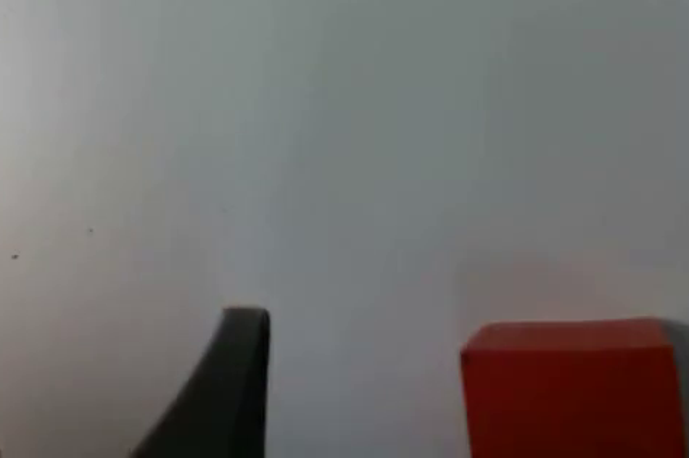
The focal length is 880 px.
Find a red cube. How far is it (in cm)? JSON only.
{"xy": [553, 389], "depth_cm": 20.8}
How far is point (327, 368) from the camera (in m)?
0.275
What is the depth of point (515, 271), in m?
0.258
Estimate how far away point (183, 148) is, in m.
0.300
